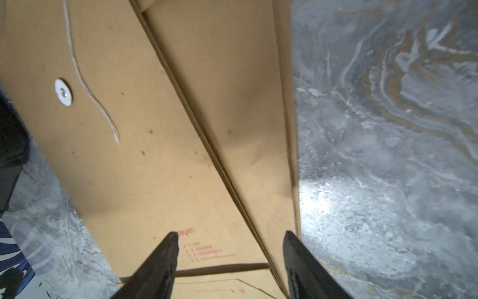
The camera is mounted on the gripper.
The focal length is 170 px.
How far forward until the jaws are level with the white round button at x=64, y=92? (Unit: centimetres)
Roughly 11.4 centimetres.
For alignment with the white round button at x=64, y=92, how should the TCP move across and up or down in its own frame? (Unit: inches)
You'd move 6.9 inches left and 2.2 inches up.
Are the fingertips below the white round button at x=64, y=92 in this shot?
Yes.
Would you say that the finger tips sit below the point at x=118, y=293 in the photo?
No.
